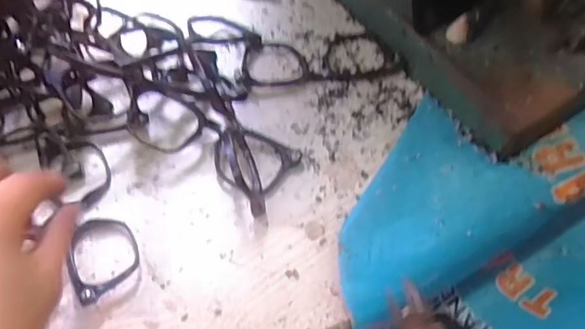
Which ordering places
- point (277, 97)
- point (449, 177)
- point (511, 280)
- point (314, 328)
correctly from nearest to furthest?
point (314, 328)
point (449, 177)
point (277, 97)
point (511, 280)

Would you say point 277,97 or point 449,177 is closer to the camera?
point 449,177

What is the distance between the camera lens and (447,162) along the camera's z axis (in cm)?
42.0

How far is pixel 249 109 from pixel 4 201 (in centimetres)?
24.1

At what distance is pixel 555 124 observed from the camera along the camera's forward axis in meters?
0.45

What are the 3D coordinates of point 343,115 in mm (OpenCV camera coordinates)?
(44, -43, 456)

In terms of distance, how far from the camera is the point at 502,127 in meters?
0.41

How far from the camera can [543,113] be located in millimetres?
415

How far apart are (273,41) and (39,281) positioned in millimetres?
314

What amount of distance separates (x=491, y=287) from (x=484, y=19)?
0.25 meters

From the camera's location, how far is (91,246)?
15.07 inches

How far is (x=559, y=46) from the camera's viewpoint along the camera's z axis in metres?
0.42

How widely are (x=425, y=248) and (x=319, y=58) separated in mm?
204

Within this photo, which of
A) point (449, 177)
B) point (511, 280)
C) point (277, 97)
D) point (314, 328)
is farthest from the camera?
point (511, 280)

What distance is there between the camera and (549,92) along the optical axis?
41.9 cm

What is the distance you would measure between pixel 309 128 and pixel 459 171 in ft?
0.41

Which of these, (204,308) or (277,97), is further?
(277,97)

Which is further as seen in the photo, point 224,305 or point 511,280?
point 511,280

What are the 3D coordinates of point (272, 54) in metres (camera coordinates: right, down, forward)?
(-0.019, -0.102, 0.485)

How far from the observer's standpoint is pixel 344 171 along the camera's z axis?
1.406ft

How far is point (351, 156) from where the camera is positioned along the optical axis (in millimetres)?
436

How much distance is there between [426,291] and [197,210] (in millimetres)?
182

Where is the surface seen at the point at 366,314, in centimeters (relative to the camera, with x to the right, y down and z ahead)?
(5.0, 10.2, 35.3)
